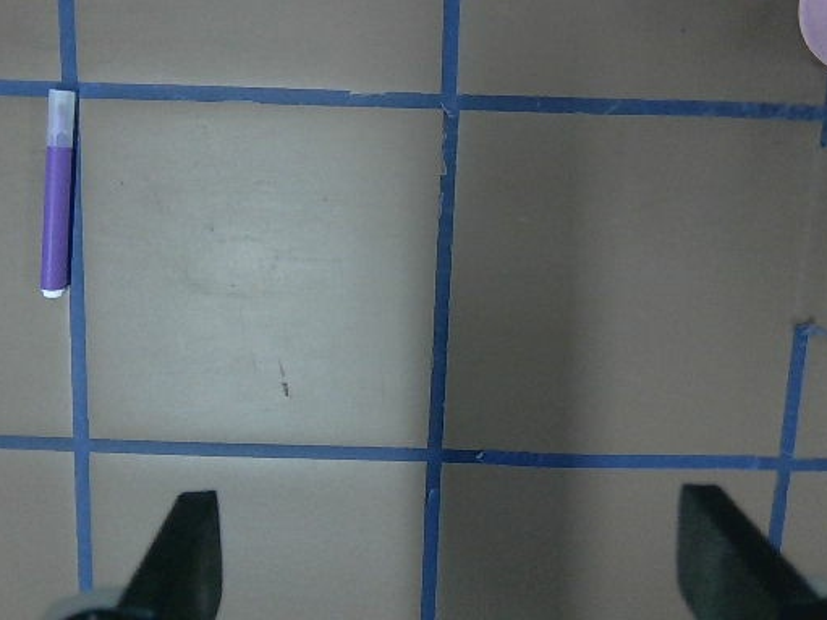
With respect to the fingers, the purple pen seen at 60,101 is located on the left.
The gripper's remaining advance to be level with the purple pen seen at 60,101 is 32.3 cm.
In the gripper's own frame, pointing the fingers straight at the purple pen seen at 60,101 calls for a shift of 21.9 cm to the left and 10.5 cm up.
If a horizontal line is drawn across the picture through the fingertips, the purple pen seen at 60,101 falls above it.
